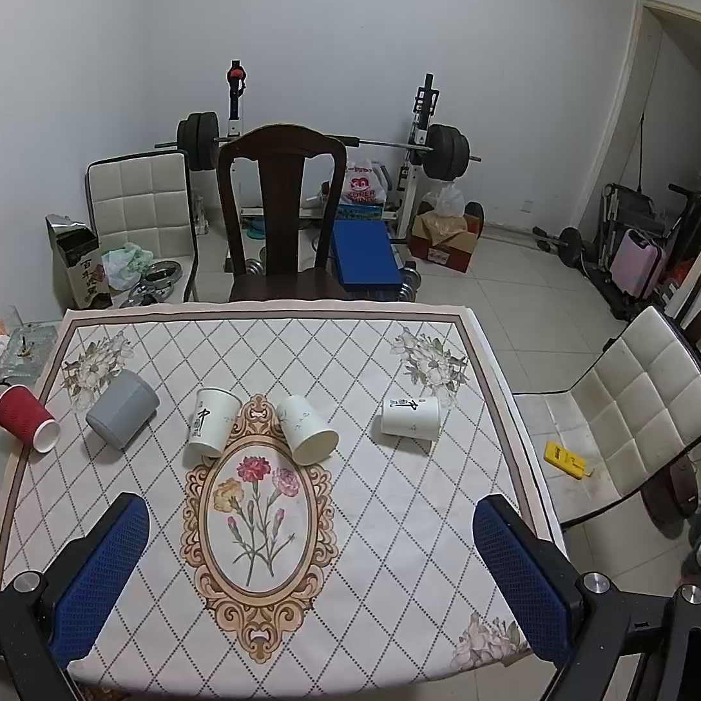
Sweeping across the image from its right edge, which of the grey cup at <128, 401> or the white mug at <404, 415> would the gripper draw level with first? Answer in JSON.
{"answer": "the white mug"}
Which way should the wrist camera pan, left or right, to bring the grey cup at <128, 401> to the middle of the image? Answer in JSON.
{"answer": "left"}
